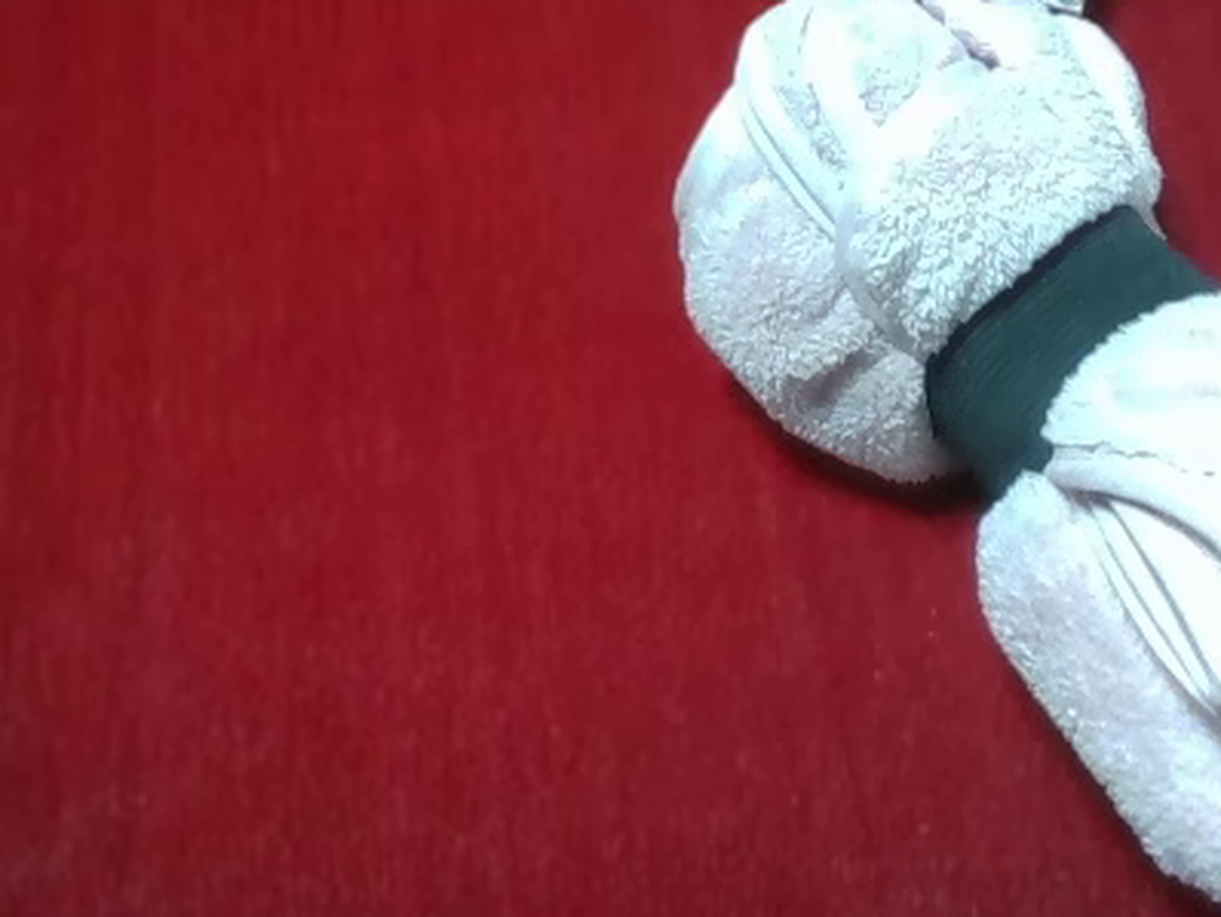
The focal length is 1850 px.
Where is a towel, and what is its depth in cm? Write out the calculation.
Pixel: (897, 154)
Opposite edges: (744, 384), (1040, 4)
Apparent size = √((1040 - 744)² + (384 - 4)²) = 482 px
Real size ≈ 9.4 cm
Distance from the camera = focal length · real size / apparent size = 1850 · 9.4 / 482 = 36.1 cm
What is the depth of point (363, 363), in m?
0.41
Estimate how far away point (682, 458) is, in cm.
39.3
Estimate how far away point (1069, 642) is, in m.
0.33
